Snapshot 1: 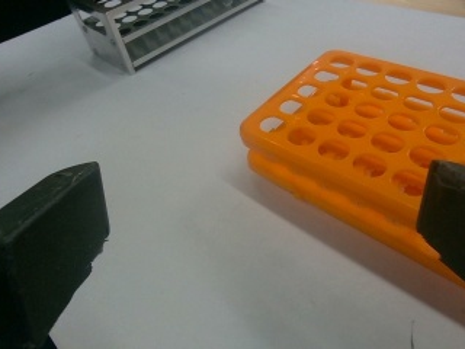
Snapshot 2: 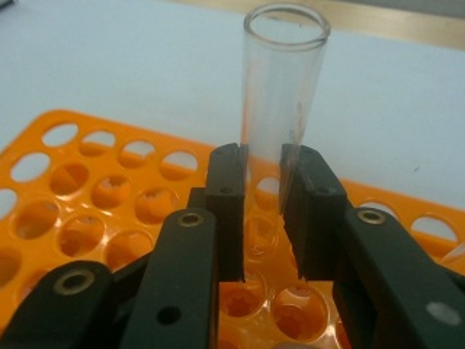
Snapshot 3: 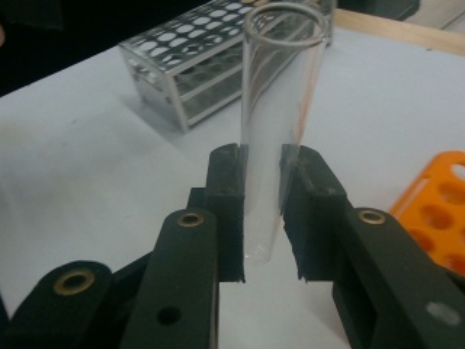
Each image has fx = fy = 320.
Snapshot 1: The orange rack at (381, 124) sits 0.191 m from the camera.
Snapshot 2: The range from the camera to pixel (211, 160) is 0.095 m.
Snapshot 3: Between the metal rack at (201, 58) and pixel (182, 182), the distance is 0.119 m.
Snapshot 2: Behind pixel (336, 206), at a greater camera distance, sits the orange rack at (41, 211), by 0.058 m.
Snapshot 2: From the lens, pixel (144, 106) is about 0.243 m away.
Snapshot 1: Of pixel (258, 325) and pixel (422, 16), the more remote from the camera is pixel (422, 16).
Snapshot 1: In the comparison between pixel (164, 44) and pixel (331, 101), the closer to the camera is pixel (331, 101).
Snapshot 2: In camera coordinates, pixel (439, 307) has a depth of 0.049 m.
